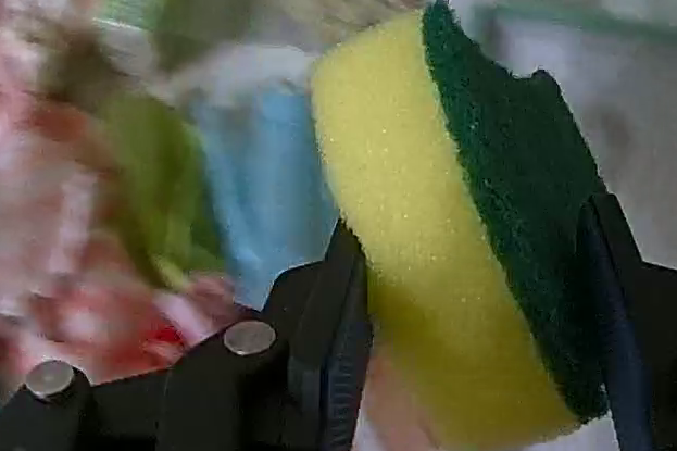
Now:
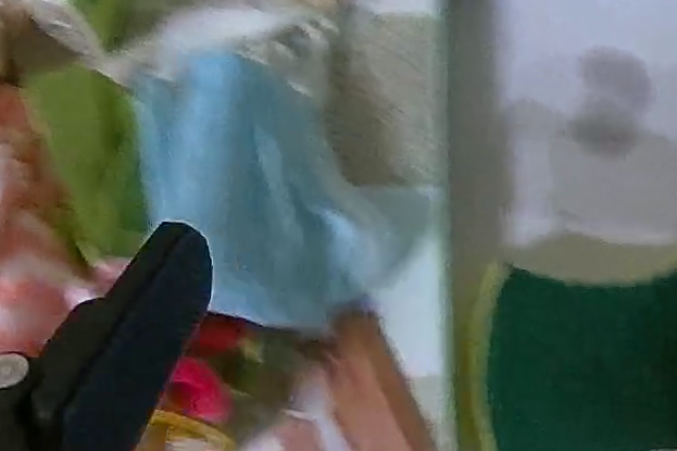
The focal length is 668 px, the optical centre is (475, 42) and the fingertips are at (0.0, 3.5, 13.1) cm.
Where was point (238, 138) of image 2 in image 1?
[312, 170]
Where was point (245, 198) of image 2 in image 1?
[317, 221]
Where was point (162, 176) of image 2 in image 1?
[236, 198]
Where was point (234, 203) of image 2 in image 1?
[310, 226]
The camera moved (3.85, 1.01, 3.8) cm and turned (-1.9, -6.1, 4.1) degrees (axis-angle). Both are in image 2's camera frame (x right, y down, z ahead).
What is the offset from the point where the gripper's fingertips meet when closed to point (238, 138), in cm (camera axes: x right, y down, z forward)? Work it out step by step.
In image 1: (312, 170)
Lens distortion: small
Without the rotation = (312, 170) rotated by (1.9, 6.1, -4.1) degrees = (395, 153)
Shift in x = 395 - 238 = 157 px
Pixels from centre = 395 - 475 = -80 px
Depth = (focal length * move right - pixels from centre * move ahead) / shift = (668 * 3.85 - (-80) * 3.8) / 157 = (2571.8 - (-304)) / 157 = 2875.8 / 157 = 18.3 cm
Right of the camera: about -6.8 cm
Down from the camera: about 2.8 cm
From the fingertips = (right, down, depth) - fingertips = (-6.8, 2.8, 18.3) - (0.0, 3.5, 13.1) = (-6.8, -0.7, 5.2) cm
Is that point where the fingertips would close? no
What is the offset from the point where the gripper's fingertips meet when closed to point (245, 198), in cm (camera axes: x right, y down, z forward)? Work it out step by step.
In image 1: (317, 221)
Lens distortion: large, but it has little effect on this depth
Without the rotation = (317, 221) rotated by (1.9, 6.1, -4.1) degrees = (403, 202)
Shift in x = 403 - 245 = 158 px
Pixels from centre = 403 - 475 = -72 px
Depth = (focal length * move right - pixels from centre * move ahead) / shift = (668 * 3.85 - (-72) * 3.8) / 158 = (2571.8 - (-273.6)) / 158 = 2845.4 / 158 = 18.0 cm
Right of the camera: about -6.6 cm
Down from the camera: about 4.5 cm
From the fingertips = (right, down, depth) - fingertips = (-6.6, 4.5, 18.0) - (0.0, 3.5, 13.1) = (-6.6, 1.0, 4.9) cm
Is that point where the fingertips would close? no
